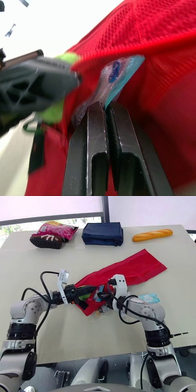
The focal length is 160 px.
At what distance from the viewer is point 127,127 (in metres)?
0.067

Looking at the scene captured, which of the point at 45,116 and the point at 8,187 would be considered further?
the point at 8,187

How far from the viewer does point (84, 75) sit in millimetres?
91

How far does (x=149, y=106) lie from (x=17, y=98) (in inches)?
2.99

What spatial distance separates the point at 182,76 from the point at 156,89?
1.5cm

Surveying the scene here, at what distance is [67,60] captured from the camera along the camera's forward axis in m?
0.101

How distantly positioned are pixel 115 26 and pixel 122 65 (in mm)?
24

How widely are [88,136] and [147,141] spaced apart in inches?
0.93

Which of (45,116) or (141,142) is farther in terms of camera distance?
(45,116)

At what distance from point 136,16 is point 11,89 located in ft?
0.263

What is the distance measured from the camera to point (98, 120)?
69 millimetres

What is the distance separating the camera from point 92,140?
0.061 metres

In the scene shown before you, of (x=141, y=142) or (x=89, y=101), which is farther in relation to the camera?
(x=89, y=101)

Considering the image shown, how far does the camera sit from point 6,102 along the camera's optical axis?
91 mm

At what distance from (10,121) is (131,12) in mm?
107

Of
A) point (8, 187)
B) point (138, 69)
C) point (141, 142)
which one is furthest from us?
point (8, 187)

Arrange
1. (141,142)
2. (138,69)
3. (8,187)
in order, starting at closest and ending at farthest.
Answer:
(141,142)
(138,69)
(8,187)

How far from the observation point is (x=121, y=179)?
0.062m

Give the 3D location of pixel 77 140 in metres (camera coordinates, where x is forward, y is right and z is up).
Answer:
(0.063, -0.008, -0.017)

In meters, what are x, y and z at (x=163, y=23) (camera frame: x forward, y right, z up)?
(0.072, 0.029, 0.033)

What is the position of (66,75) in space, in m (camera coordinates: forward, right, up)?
(0.088, -0.018, 0.012)

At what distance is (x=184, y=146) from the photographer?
3.01 inches

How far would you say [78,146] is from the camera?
0.061 m
